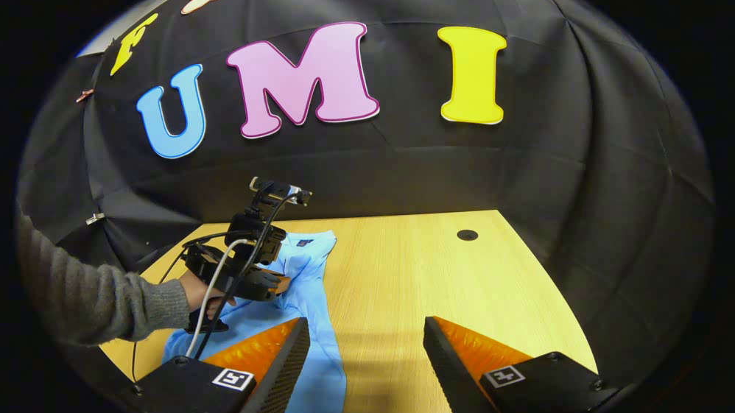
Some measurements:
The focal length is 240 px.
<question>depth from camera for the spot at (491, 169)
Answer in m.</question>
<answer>0.57</answer>
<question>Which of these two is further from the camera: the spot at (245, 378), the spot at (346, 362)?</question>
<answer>spot at (346, 362)</answer>
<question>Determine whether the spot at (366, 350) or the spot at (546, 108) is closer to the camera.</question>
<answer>spot at (366, 350)</answer>
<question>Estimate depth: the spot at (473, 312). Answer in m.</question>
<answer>0.30</answer>
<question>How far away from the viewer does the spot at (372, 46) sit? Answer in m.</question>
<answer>0.42</answer>
